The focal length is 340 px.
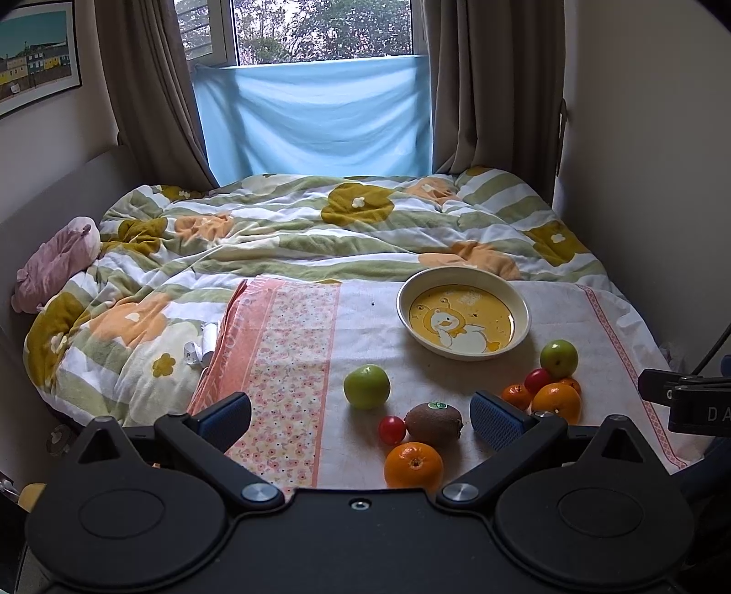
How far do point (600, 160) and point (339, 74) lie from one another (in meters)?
1.208

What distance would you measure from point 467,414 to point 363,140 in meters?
1.513

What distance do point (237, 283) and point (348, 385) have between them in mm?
684

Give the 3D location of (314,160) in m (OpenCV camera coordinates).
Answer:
(-0.232, -0.788, 1.581)

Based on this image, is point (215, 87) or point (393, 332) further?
point (215, 87)

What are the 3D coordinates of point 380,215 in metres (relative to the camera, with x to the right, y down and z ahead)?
(0.066, -0.330, 1.073)

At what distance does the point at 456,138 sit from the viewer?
128.2 cm

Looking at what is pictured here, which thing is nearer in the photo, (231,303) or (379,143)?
(231,303)

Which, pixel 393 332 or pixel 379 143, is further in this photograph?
pixel 379 143

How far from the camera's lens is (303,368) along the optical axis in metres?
0.452

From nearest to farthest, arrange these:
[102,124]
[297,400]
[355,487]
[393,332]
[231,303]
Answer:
[355,487] < [297,400] < [393,332] < [231,303] < [102,124]

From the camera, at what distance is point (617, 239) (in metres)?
0.968

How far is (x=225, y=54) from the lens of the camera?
47.18 inches

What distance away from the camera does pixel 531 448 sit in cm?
7.6

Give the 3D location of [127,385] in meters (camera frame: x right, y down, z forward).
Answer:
(-0.564, 0.165, 0.673)

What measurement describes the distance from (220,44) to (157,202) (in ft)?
2.833

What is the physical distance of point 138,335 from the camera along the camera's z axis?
30.18 inches

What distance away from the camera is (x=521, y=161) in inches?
53.22

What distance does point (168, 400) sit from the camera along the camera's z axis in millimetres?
645

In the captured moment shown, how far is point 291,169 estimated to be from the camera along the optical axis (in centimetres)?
160.8

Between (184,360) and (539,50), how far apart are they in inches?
69.09

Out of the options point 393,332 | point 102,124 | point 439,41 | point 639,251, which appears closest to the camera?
point 393,332

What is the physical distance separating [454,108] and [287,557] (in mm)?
1506
